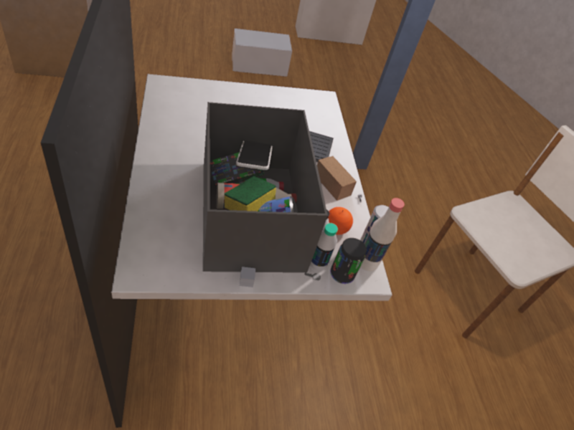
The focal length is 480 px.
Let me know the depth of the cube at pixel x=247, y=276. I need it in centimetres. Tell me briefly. Roughly 112.9 cm.
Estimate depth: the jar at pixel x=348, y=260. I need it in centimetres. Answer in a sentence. It's about 113.2 cm away.
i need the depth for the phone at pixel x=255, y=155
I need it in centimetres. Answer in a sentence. It's 118.1 cm away.
